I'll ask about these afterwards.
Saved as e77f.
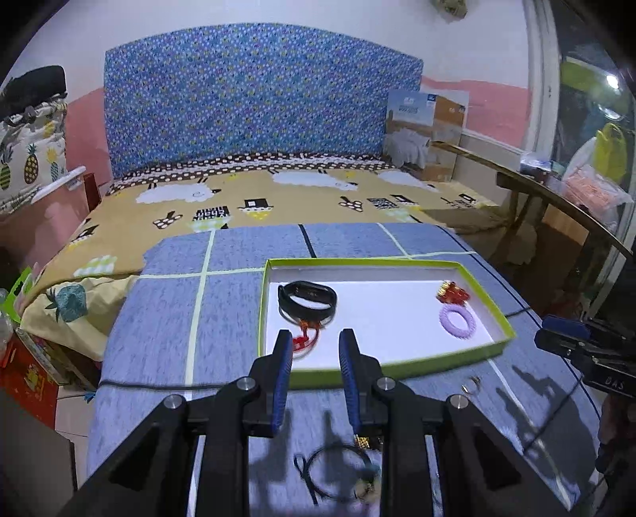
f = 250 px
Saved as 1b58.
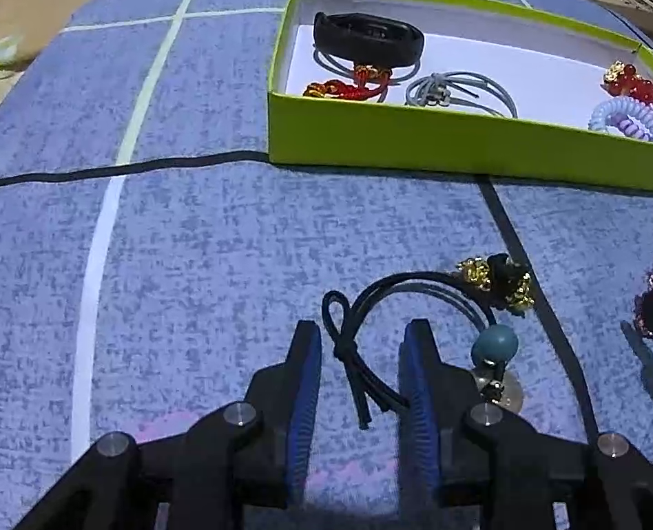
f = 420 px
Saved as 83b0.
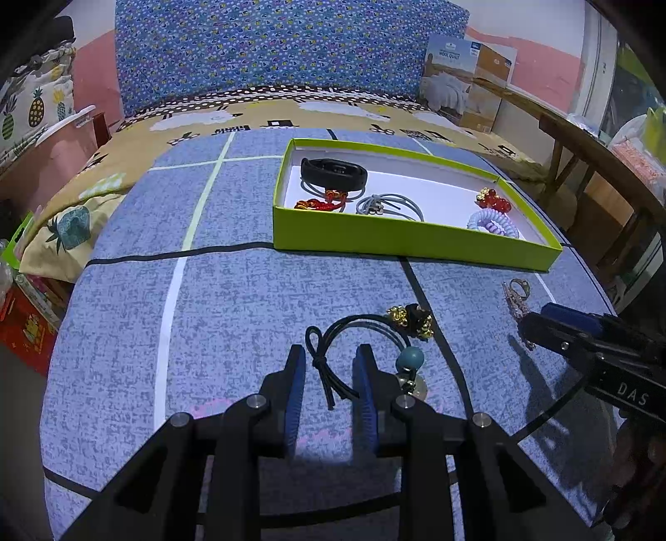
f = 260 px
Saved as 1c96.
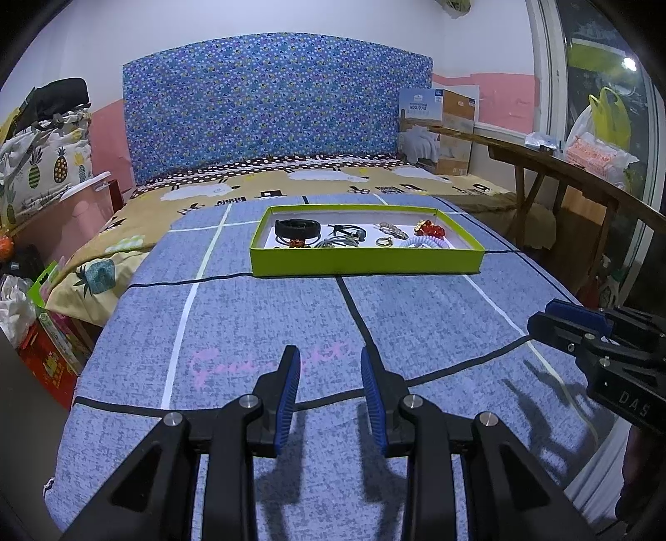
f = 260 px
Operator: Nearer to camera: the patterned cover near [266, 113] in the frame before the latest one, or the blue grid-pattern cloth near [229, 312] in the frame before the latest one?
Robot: the blue grid-pattern cloth
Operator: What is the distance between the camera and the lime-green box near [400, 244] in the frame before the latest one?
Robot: 17 cm
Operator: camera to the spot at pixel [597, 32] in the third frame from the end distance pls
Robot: 24 cm
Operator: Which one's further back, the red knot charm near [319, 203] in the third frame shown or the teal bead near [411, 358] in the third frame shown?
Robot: the red knot charm
